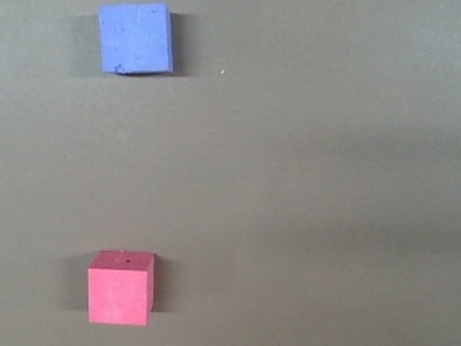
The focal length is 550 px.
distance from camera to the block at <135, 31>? 0.493 m.
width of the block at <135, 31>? 0.063 m.
